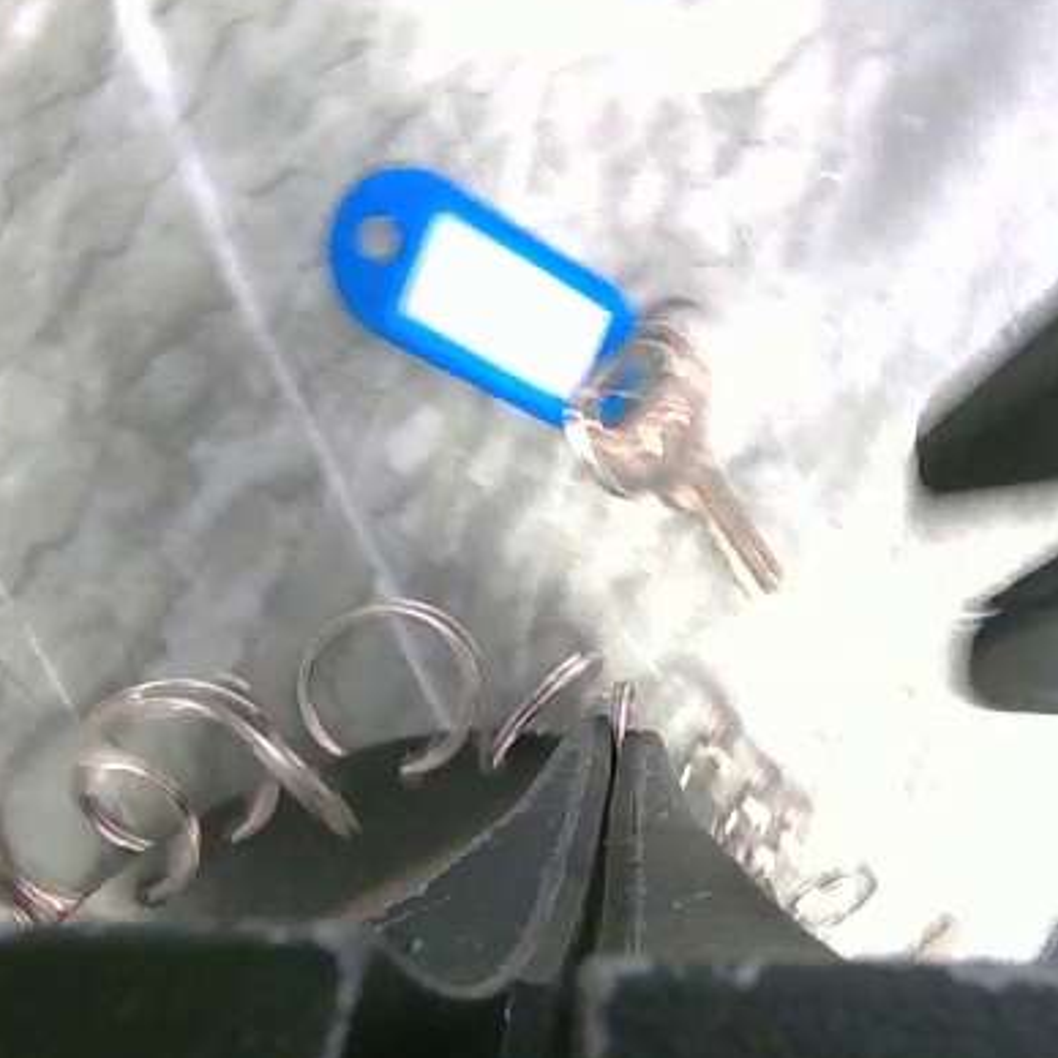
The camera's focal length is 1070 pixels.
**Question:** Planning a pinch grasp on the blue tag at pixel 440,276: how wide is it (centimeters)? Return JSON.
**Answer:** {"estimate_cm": 2}

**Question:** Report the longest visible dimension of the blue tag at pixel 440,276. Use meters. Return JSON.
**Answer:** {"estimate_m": 0.04}

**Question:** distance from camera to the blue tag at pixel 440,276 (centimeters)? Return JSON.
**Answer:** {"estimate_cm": 14}

